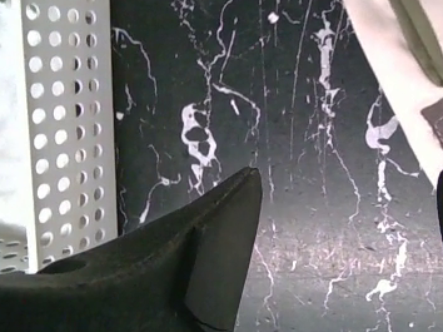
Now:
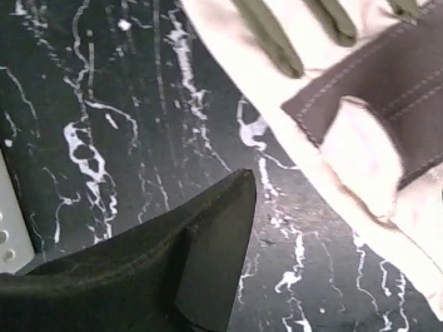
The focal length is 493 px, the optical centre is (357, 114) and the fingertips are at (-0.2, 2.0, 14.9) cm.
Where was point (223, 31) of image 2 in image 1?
[379, 34]
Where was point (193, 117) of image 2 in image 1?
[321, 113]
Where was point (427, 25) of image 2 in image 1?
out of view
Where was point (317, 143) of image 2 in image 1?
out of view
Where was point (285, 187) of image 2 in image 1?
[400, 192]
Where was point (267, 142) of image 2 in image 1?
[391, 146]
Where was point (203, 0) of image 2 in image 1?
[366, 4]
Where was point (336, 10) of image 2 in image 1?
out of view
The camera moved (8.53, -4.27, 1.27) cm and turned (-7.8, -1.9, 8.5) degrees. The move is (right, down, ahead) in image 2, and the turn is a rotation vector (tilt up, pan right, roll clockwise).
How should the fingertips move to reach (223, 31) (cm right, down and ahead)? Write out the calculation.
Match in image 1: (379, 34)
Lens distortion: small
Without the rotation = (379, 34) rotated by (7.8, 1.9, -8.5) degrees = (379, -41)
Parallax in x = 379 - 223 = 156 px
Pixels from centre = 379 - 357 = 22 px
Depth = (focal length * move right - pixels from centre * move ahead) / parallax = (493 * 8.53 - 22 * 1.27) / 156 = (4205.29 - 27.94) / 156 = 4177.35 / 156 = 26.8 cm
Right of the camera = (x - centre x) * depth / focal length = (223 - 357) * 26.8 / 493 = -7.3 cm
Down from the camera = (y - centre y) * depth / focal length = (31 - 114) * 26.8 / 493 = -4.5 cm
From the fingertips = (right, down, depth) - fingertips = (-7.3, -4.5, 26.8) - (-0.2, 2.0, 14.9) = (-7.1, -6.5, 11.9) cm
Between the fingers? no
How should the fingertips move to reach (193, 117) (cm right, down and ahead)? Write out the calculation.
Match in image 1: (321, 113)
Lens distortion: small
Without the rotation = (321, 113) rotated by (7.8, 1.9, -8.5) degrees = (332, 50)
Parallax in x = 332 - 193 = 139 px
Pixels from centre = 332 - 357 = -25 px
Depth = (focal length * move right - pixels from centre * move ahead) / parallax = (493 * 8.53 - (-25) * 1.27) / 139 = (4205.29 - (-31.75)) / 139 = 4237.04 / 139 = 30.5 cm
Right of the camera = (x - centre x) * depth / focal length = (193 - 357) * 30.5 / 493 = -10.1 cm
Down from the camera = (y - centre y) * depth / focal length = (117 - 114) * 30.5 / 493 = 0.2 cm
From the fingertips = (right, down, depth) - fingertips = (-10.1, 0.2, 30.5) - (-0.2, 2.0, 14.9) = (-9.9, -1.8, 15.6) cm
Between the fingers? no
